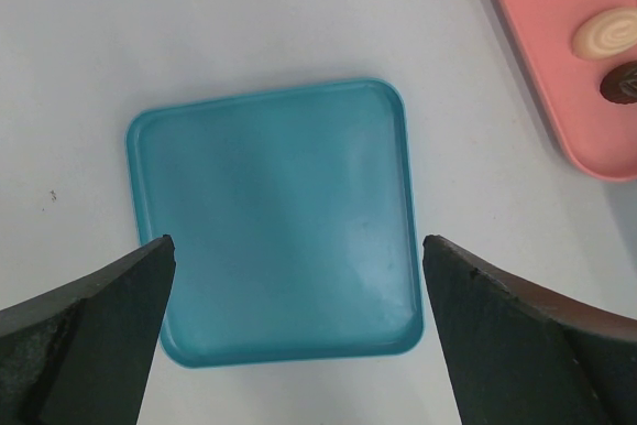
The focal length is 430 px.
(1) To approach the pink tray at (x=604, y=135), should a gripper at the image's centre head left or right in the picture?
Solution: right
(2) If you faced the camera, which of your ears, right or left, would be nearer to the pink tray at (x=604, y=135)?
Solution: left
